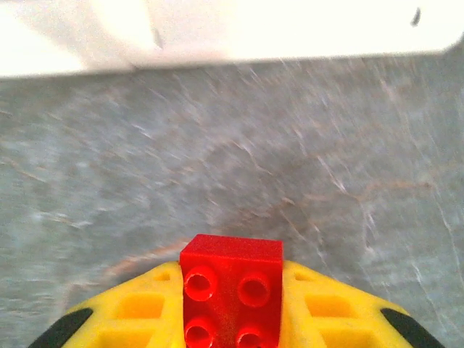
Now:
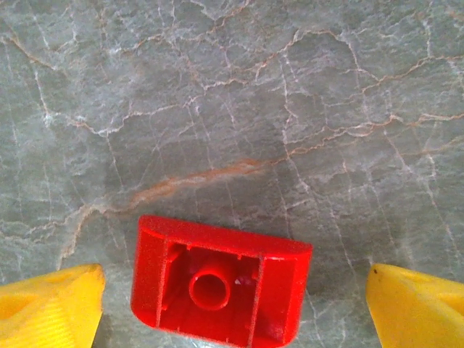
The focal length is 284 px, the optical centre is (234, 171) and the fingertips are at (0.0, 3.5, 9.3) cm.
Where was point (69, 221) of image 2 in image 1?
[57, 295]
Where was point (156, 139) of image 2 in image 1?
[118, 228]
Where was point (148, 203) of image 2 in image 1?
[118, 277]
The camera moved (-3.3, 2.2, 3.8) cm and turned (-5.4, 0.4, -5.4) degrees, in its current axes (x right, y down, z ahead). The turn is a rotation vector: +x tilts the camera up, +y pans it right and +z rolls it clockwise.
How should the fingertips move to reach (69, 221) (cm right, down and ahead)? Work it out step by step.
In image 1: (57, 295)
Lens distortion: small
Without the rotation = (57, 295) rotated by (5.4, -0.4, 5.4) degrees = (51, 248)
Parallax in y = 248 - 221 = 27 px
Pixels from centre = 248 - 171 = 77 px
Depth = (focal length × move down - pixels from centre × move ahead) / parallax = (284 × 2.2 - 77 × 3.8) / 27 = (624.8 - 292.6) / 27 = 332.2 / 27 = 12.3 cm
Right of the camera = (x - centre x) × depth / focal length = (69 - 234) × 12.3 / 284 = -7.1 cm
Down from the camera = (y - centre y) × depth / focal length = (221 - 171) × 12.3 / 284 = 2.2 cm
From the fingertips = (right, down, depth) - fingertips = (-7.1, 2.2, 12.3) - (0.0, 3.5, 9.3) = (-7.1, -1.3, 3.0) cm
Between the fingers? no
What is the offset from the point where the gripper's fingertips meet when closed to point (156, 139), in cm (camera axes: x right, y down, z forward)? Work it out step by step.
In image 1: (118, 228)
Lens distortion: small
Without the rotation = (118, 228) rotated by (5.4, -0.4, 5.4) degrees = (114, 190)
Parallax in y = 190 - 139 = 51 px
Pixels from centre = 190 - 171 = 19 px
Depth = (focal length × move down - pixels from centre × move ahead) / parallax = (284 × 2.2 - 19 × 3.8) / 51 = (624.8 - 72.2) / 51 = 552.6 / 51 = 10.8 cm
Right of the camera = (x - centre x) × depth / focal length = (156 - 234) × 10.8 / 284 = -3.0 cm
Down from the camera = (y - centre y) × depth / focal length = (139 - 171) × 10.8 / 284 = -1.2 cm
From the fingertips = (right, down, depth) - fingertips = (-3.0, -1.2, 10.8) - (0.0, 3.5, 9.3) = (-3.0, -4.7, 1.5) cm
Between the fingers? no
